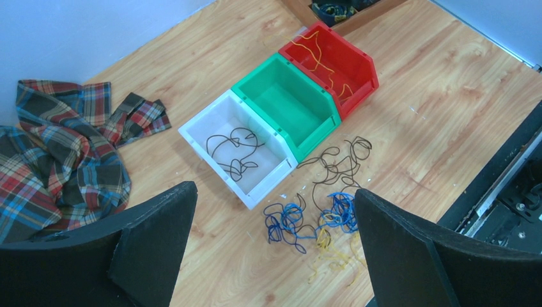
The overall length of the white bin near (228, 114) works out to 19 cm.
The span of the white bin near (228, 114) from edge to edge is 12 cm.
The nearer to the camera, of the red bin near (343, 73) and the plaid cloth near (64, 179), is the plaid cloth.
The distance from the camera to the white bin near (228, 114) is 54 cm.
